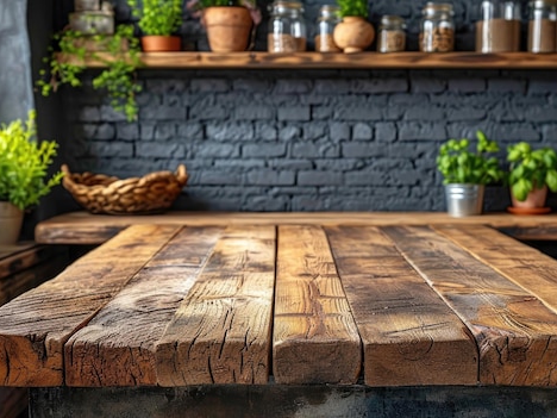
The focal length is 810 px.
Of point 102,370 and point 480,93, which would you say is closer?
point 102,370

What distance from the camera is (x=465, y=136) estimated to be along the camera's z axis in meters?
3.67

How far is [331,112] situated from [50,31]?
1.29 metres

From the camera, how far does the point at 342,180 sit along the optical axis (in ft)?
12.2

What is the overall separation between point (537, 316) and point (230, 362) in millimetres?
540

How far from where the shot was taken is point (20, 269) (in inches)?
117

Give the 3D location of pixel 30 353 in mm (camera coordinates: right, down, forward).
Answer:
(-382, 222, 1260)

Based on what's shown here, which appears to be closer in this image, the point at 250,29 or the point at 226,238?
the point at 226,238

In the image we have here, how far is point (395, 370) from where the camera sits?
1.21 metres

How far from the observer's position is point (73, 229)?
3.18 metres

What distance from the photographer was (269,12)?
3.58m

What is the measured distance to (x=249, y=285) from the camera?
1.71 m

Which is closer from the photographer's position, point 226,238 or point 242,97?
point 226,238

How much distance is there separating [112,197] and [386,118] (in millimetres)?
1281

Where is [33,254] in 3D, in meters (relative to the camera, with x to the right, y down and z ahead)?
(-0.93, 0.17, 3.11)

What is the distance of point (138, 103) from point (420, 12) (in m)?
1.34

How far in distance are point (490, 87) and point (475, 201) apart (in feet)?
2.05

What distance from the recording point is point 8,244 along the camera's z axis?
3.07 meters

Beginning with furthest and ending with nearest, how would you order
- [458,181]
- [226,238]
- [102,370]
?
[458,181] → [226,238] → [102,370]

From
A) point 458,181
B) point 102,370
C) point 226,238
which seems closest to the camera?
point 102,370

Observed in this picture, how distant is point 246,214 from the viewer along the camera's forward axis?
3.56 m

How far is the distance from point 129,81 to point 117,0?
1.21ft

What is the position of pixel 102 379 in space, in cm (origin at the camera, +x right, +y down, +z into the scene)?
(-27, 26, 124)
